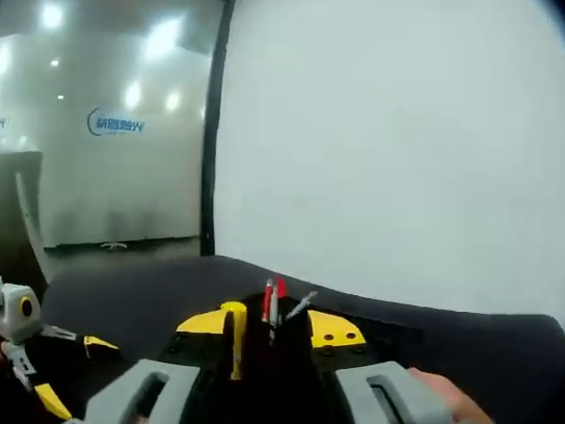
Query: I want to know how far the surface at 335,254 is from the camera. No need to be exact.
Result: Roughly 0.56 m.
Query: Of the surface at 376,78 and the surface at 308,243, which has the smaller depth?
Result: the surface at 376,78
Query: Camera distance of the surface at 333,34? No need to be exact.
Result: I'd estimate 0.50 m.
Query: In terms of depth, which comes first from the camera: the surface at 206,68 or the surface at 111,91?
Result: The closer one is the surface at 111,91.
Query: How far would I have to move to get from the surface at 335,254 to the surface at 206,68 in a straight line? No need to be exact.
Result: Around 1.02 m.
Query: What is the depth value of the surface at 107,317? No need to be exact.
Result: It's 0.29 m away.
